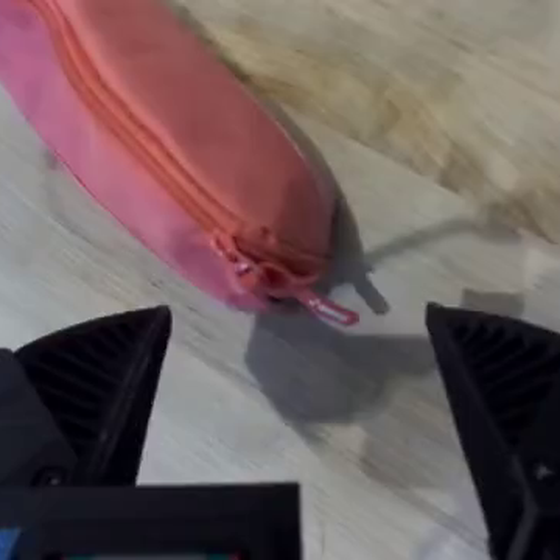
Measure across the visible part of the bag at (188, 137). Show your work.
Physical size ~ 7.6 cm
Opposite edges: (109, 211), (243, 88)
Size in pixels = sqrt((243 - 109)**2 + (211 - 88)**2) = 182 px
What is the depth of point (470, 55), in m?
0.249
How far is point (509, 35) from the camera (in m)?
0.244
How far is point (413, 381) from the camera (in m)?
0.266
